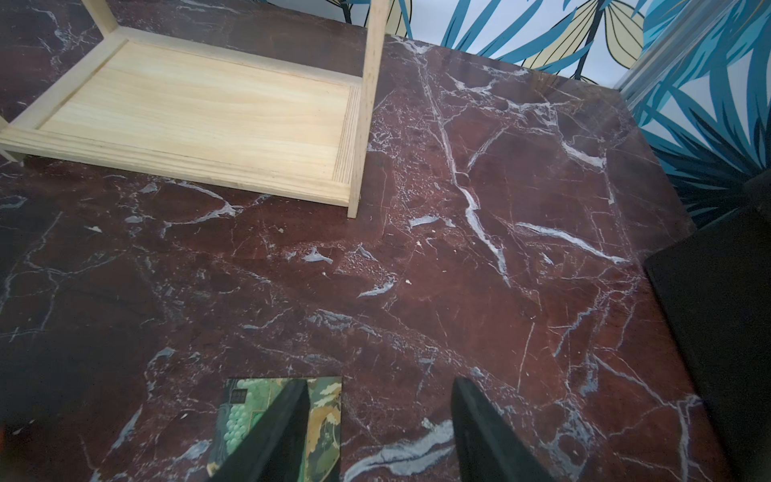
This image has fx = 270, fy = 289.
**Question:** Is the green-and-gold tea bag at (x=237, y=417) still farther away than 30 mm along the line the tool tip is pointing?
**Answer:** Yes.

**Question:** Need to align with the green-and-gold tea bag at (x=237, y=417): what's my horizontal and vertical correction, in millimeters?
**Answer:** Left: 93 mm, then down: 89 mm.

